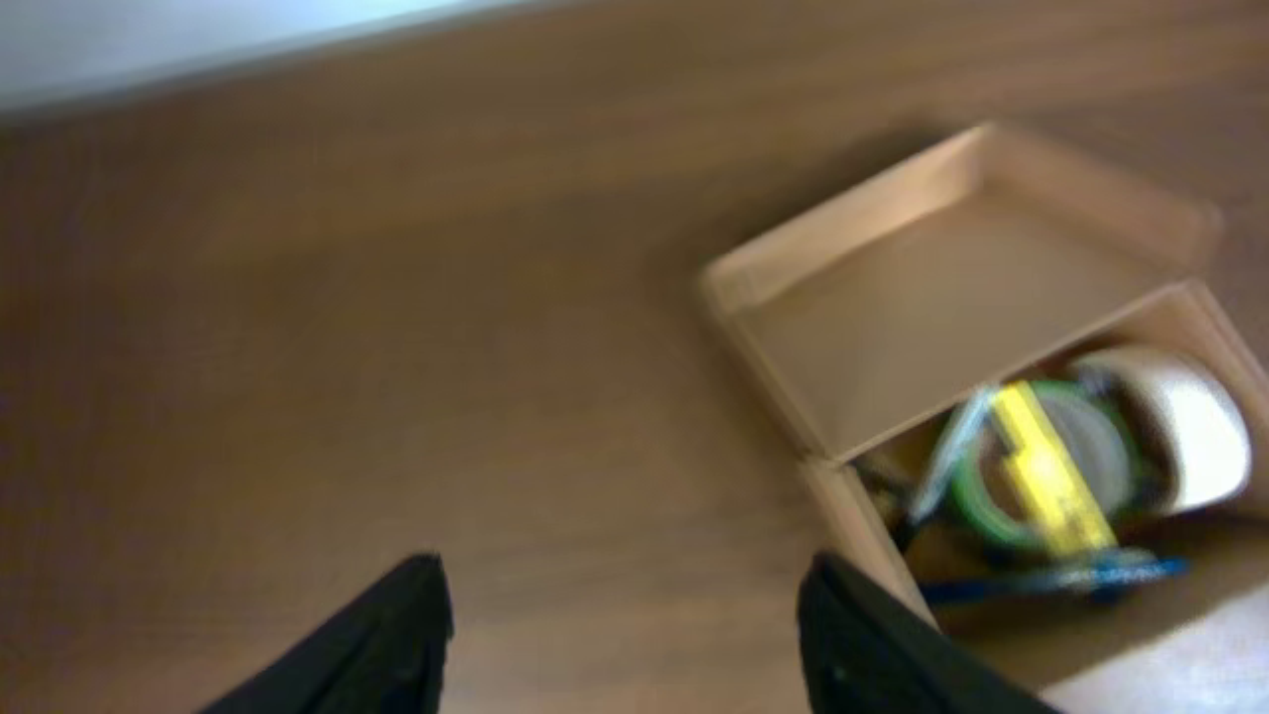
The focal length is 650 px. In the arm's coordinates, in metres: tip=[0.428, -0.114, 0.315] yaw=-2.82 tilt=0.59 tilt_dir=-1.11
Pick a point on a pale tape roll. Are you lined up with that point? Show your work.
Pale tape roll: at (1178, 395)
Going straight down, the gripper lands at: (680, 476)
Offset right in the picture: about 0.246 m
Offset up in the picture: about 0.048 m
Picture right, in the arm's axes = (cos(yaw), sin(yaw)) = (cos(-2.82), sin(-2.82)) = (-0.949, -0.316)
Picture up, in the arm's axes = (-sin(yaw), cos(yaw)) = (0.316, -0.949)
Move = offset right * picture right + offset up * picture up = 0.246 * (-0.949, -0.316) + 0.048 * (0.316, -0.949) = (-0.218, -0.123) m
Goal = tip + move = (0.428, -0.114) + (-0.218, -0.123) = (0.210, -0.237) m
Length of the move = sqrt((-0.218)^2 + (-0.123)^2) = 0.250 m
Lined up (within 0.02 m)? 0.250 >= 0.02, so no
